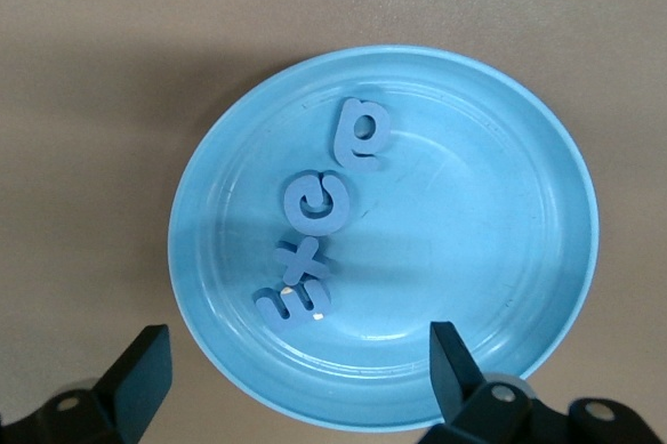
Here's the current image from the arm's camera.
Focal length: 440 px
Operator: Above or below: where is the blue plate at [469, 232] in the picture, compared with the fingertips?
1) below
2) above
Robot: 2) above
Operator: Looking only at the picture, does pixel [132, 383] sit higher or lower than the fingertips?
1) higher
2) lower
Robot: 2) lower
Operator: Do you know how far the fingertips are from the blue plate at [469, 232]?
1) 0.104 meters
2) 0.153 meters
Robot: 1) 0.104 meters
